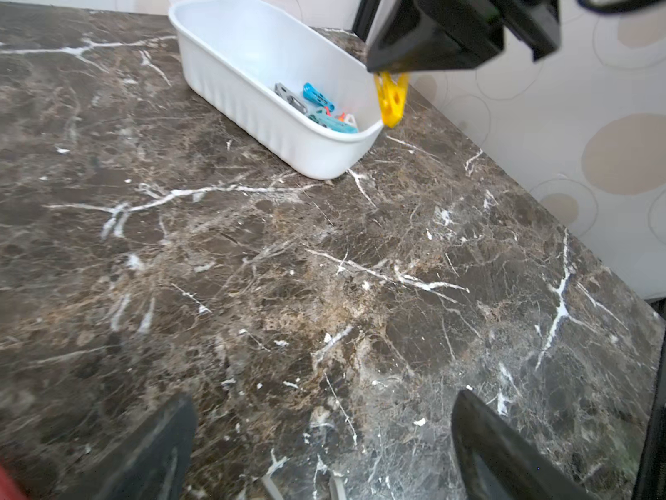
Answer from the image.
1. Compute the distance along the gripper's forward axis from the finger tips to the white storage box seen at 246,46. Answer in centimetres.
39.5
2. To center the gripper's aim on the white storage box seen at 246,46, which vertical direction in the camera picture?
up
3. The white storage box seen at 246,46 sits on which side of the fingers, left or right?
left
4. displacement to the yellow clothespin seen at 393,91, fingertip origin, gripper axes
Answer in centimetres. Count left and down and forward as positive.
(-5.3, -9.2, +17.0)
5. How does the arm need to move the fingertips, in the gripper frame, to reach the blue clothespin seen at 312,94? Answer in centimetres. Positive means left and down and forward.
(+1.2, -9.0, +35.8)
